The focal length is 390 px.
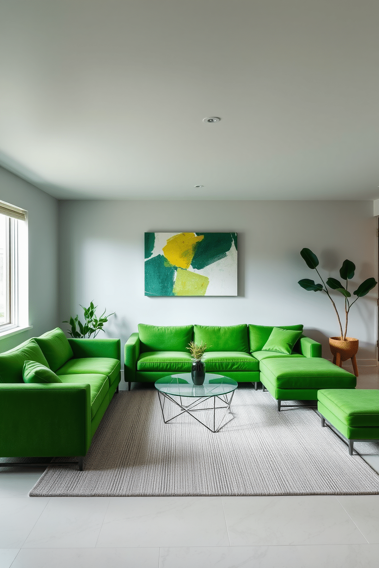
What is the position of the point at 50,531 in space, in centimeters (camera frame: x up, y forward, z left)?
(-140, 222, 78)

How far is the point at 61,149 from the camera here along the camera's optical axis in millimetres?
3570

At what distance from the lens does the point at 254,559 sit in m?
2.02

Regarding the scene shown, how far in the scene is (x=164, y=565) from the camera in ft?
6.45

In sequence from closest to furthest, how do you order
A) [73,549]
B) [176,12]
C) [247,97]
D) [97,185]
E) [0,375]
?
1. [176,12]
2. [73,549]
3. [247,97]
4. [0,375]
5. [97,185]

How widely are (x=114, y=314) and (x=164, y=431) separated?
8.70ft

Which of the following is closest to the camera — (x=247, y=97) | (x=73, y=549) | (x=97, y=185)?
(x=73, y=549)

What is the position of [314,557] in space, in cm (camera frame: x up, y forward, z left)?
(-141, 202, -64)

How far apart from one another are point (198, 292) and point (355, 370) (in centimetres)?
250

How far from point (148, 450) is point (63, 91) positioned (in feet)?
8.99

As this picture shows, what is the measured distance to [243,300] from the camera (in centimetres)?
604

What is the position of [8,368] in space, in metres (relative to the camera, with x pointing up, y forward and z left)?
(-0.67, 3.12, 1.43)

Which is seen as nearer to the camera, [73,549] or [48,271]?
[73,549]

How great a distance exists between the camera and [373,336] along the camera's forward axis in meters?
6.08

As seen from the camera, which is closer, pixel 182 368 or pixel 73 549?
pixel 73 549

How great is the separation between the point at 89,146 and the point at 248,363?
317 centimetres

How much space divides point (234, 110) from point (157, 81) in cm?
64

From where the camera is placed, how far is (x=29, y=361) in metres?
3.35

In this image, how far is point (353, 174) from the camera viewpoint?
14.6 ft

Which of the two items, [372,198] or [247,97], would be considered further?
[372,198]

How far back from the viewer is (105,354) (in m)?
4.89

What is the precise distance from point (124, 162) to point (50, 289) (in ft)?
8.09

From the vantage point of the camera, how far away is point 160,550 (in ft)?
6.82
